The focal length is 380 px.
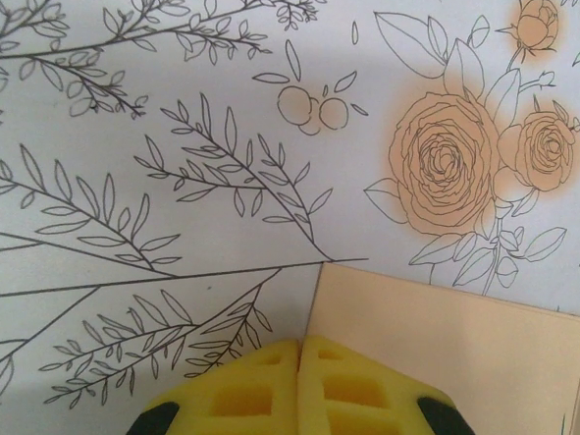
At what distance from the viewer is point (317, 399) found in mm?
65

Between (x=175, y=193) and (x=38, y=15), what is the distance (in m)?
0.043

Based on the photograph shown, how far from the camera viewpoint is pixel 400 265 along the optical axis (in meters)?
0.105

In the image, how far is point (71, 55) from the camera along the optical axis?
0.249 feet

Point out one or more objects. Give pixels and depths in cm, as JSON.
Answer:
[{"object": "tablecloth", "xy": [120, 129], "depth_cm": 8.0}]

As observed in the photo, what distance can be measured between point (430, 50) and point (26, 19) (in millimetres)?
97

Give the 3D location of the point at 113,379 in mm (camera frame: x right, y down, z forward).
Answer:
(-38, 35, 81)

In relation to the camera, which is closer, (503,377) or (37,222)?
(37,222)

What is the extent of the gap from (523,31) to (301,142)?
84 millimetres

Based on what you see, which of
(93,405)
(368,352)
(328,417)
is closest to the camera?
(328,417)

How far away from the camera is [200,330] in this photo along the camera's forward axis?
3.42 inches

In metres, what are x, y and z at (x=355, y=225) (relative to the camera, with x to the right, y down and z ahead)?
(0.017, 0.002, 0.100)

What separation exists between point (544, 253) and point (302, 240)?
0.285ft

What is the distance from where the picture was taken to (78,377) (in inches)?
3.09

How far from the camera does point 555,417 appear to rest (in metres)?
0.127

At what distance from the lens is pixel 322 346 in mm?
85

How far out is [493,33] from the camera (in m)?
0.114

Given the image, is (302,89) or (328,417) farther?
(302,89)
